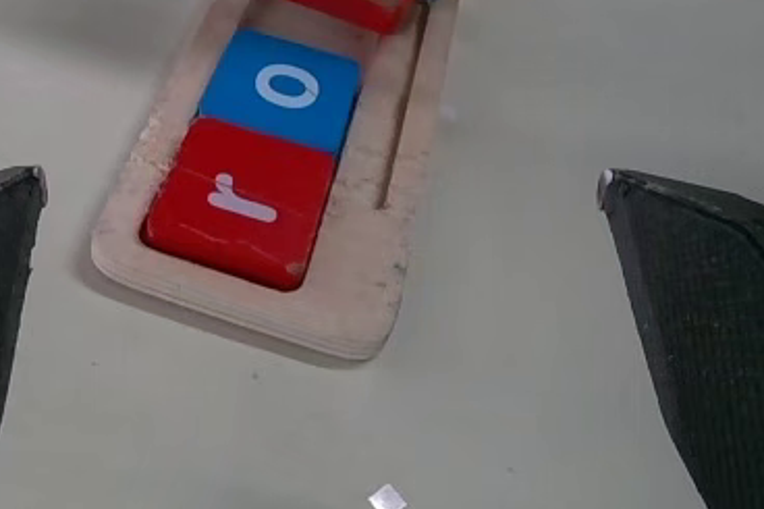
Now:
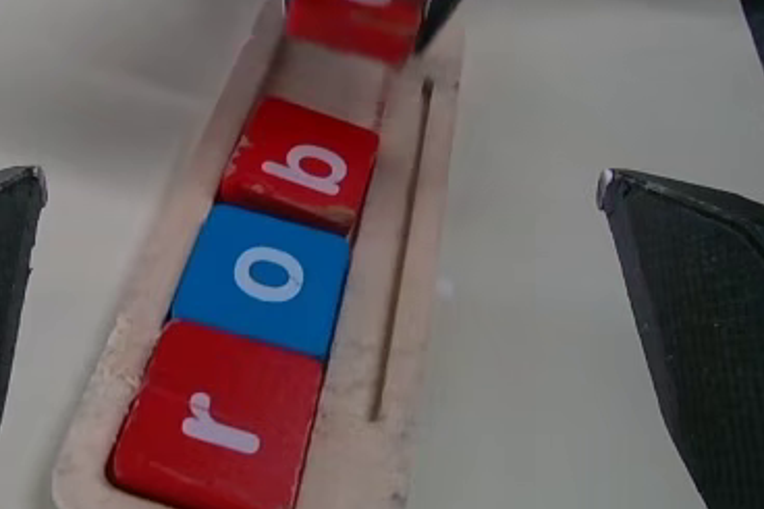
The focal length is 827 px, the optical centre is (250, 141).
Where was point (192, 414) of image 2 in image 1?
[216, 189]
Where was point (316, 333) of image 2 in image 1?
[329, 134]
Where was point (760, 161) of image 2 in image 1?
[754, 27]
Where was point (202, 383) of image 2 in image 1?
[226, 166]
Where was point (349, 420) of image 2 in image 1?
[358, 207]
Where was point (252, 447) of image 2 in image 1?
[270, 217]
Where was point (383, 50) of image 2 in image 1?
moved
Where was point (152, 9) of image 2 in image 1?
out of view
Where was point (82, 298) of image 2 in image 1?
[115, 105]
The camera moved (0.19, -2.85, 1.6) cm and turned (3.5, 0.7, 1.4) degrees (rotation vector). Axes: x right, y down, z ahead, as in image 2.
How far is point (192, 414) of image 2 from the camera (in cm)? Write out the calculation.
Same point in image 1: (216, 189)
Lens distortion: small
Without the rotation = (216, 189) rotated by (-3.5, -0.7, -1.4) degrees = (207, 241)
Parallax in y = 241 − 414 = -173 px
Pixels from centre = 241 − 141 = 100 px
Depth = (focal length × move down − pixels from centre × move ahead) ÷ parallax = (827 × (-2.85) − 100 × 1.6) ÷ (-173) = (-2356.95 − 160) ÷ (-173) = -2516.95 ÷ (-173) = 14.5 cm
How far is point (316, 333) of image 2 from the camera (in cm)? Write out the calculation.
Same point in image 1: (329, 134)
Lens distortion: small
Without the rotation = (329, 134) rotated by (-3.5, -0.7, -1.4) degrees = (319, 183)
Parallax in y = 183 − 333 = -150 px
Pixels from centre = 183 − 141 = 42 px
Depth = (focal length × move down − pixels from centre × move ahead) ÷ parallax = (827 × (-2.85) − 42 × 1.6) ÷ (-150) = (-2356.95 − 67.2) ÷ (-150) = -2424.15 ÷ (-150) = 16.2 cm
